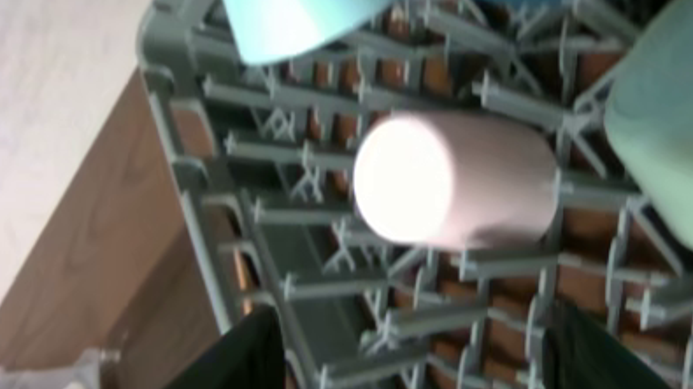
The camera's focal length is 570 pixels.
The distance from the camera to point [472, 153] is 24.2 cm.
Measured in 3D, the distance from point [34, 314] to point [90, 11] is 49.1 cm.
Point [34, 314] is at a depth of 89.1 cm.
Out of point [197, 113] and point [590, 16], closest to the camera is point [590, 16].
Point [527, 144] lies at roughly 27.6 cm from the camera.
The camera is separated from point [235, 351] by 8.3 cm.
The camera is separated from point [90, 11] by 62.0 cm.
